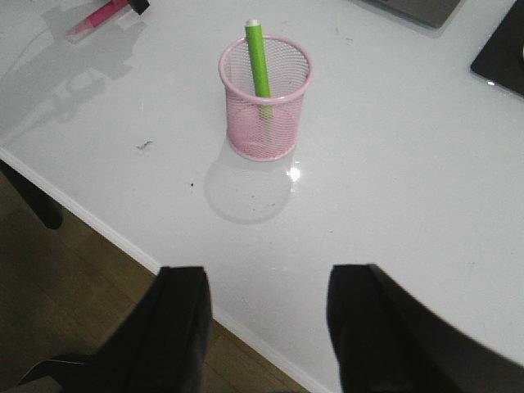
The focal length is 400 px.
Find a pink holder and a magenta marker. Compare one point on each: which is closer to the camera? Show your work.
Pink holder: at (263, 124), depth ≈ 38.9 cm
Magenta marker: at (83, 32), depth ≈ 53.4 cm
Depths: 38.9 < 53.4
Answer: pink holder
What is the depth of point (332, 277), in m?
0.108
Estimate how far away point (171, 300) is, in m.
0.096
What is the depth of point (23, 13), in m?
0.552
